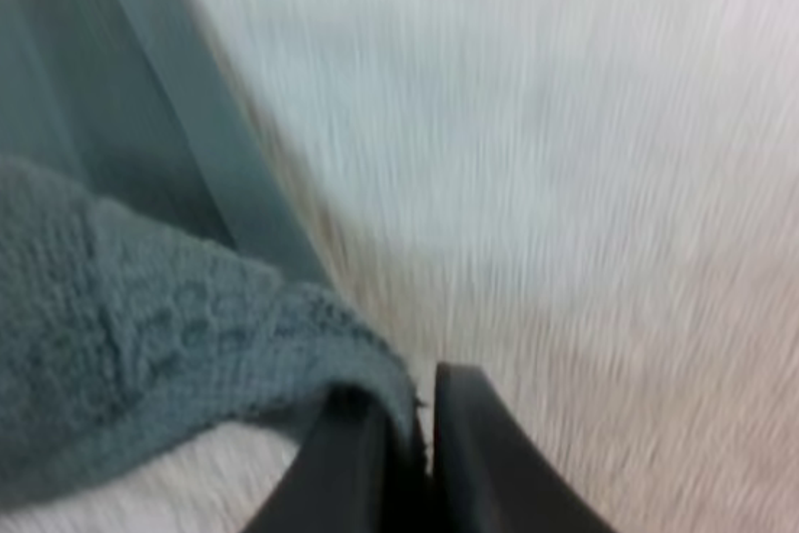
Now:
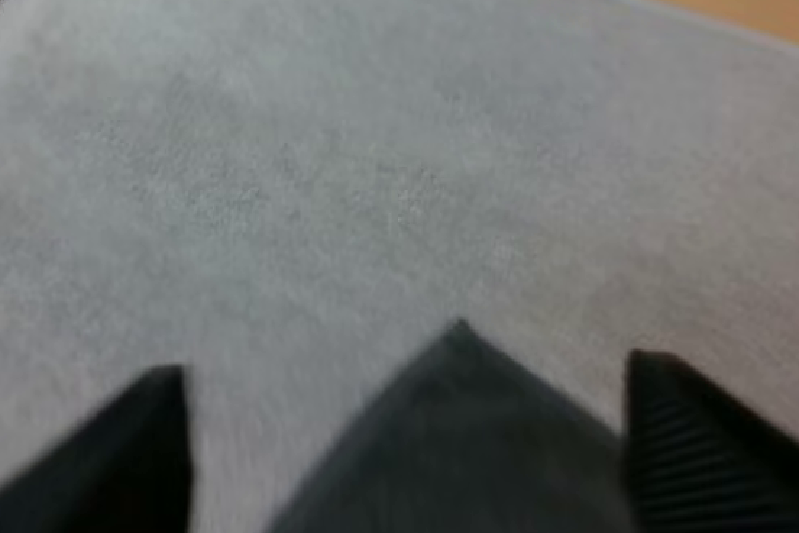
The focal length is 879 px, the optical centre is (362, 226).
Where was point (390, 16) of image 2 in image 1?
out of view
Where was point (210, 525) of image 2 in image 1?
out of view
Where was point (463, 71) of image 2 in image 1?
out of view
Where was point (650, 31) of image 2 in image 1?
out of view
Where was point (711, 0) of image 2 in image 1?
out of view
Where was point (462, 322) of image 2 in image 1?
out of view
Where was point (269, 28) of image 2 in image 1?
out of view
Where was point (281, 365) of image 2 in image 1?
out of view
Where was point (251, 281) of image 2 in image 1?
out of view
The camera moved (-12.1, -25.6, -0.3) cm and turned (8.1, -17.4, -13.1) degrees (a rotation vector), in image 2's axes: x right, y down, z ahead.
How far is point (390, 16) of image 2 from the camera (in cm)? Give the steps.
Match in image 1: out of view, so can't triangulate
Depth by eye ~ 48.9 cm
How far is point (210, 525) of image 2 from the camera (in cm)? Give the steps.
Match in image 1: out of view, so can't triangulate
Depth by eye ~ 40.3 cm
